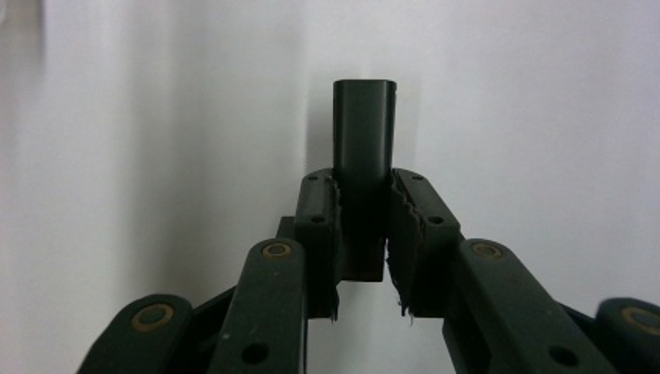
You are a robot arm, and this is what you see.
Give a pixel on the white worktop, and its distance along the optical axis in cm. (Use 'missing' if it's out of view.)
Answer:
x=545, y=117, 13 cm
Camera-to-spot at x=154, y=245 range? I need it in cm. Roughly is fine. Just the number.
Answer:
14
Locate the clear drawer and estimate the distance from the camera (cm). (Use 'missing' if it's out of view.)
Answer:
missing
